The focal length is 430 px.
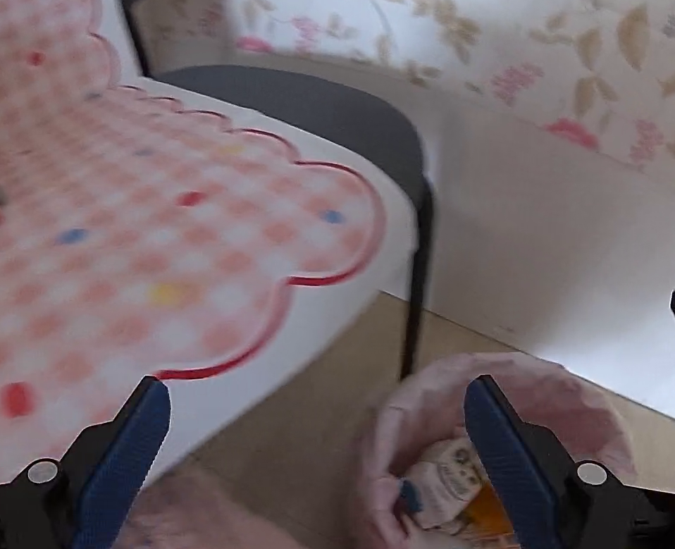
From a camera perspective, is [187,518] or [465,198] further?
[465,198]

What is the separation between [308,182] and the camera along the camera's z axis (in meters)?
0.257

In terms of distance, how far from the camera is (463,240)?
0.680m

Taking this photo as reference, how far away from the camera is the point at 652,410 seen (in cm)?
67.5

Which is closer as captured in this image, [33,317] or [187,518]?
[33,317]

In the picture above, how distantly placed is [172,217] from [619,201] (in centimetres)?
55.6

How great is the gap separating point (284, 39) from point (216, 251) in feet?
1.716

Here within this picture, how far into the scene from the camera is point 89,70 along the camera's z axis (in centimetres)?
37.3

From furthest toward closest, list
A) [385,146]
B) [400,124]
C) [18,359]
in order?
[400,124], [385,146], [18,359]

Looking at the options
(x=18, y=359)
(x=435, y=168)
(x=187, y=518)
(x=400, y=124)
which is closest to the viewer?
(x=18, y=359)

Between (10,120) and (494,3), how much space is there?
1.847ft

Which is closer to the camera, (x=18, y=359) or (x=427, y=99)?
(x=18, y=359)

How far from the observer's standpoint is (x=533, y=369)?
0.403m

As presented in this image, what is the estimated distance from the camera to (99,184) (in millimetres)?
252

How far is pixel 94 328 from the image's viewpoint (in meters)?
0.169

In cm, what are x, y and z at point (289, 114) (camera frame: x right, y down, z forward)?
(-3.6, -12.3, 31.9)

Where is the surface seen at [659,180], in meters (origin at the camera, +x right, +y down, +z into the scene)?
(0.430, -0.121, 0.451)

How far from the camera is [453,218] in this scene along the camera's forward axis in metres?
0.663

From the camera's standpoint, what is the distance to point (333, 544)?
0.511m

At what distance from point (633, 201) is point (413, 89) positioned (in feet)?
1.137

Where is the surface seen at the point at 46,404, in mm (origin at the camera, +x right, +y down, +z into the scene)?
(-117, 53, 142)

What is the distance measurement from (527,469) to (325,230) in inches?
6.90

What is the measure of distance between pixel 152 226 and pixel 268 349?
0.097m
